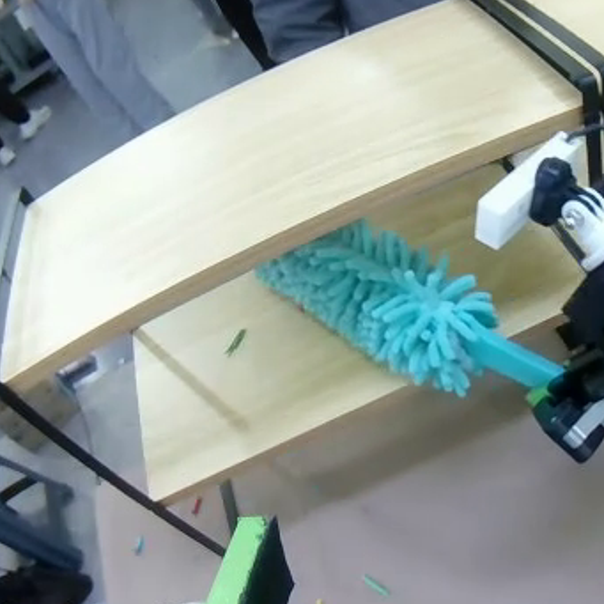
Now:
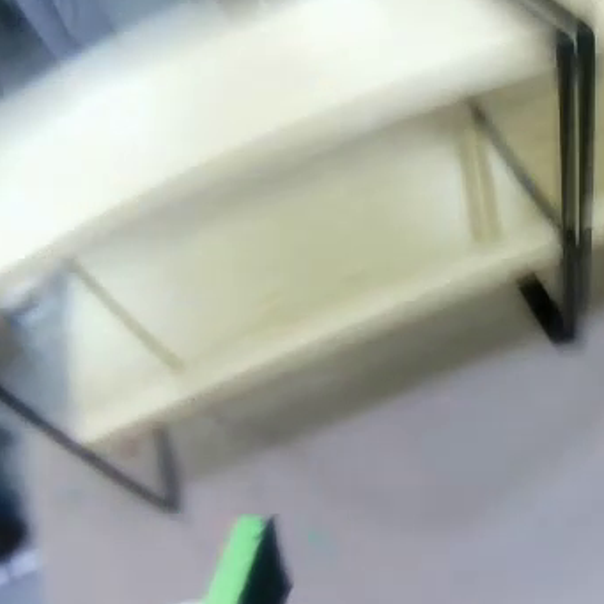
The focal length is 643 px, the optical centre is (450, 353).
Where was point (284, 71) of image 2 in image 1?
[331, 146]
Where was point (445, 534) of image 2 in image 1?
[502, 577]
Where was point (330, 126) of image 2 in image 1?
[377, 198]
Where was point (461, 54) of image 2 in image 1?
[494, 123]
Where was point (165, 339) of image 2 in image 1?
[228, 399]
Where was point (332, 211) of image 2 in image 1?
hidden
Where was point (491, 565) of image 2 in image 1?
out of view
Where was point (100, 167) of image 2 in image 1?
[163, 241]
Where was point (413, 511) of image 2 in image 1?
[471, 556]
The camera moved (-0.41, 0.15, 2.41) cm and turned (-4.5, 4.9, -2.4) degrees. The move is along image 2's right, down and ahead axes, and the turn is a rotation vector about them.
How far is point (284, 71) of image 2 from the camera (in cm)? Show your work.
In image 1: (331, 146)
Lens distortion: too large to triangulate
Depth ≈ 33.9 cm
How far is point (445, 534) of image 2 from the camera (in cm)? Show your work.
In image 1: (502, 577)
Lens distortion: too large to triangulate
Depth ≈ 53.5 cm
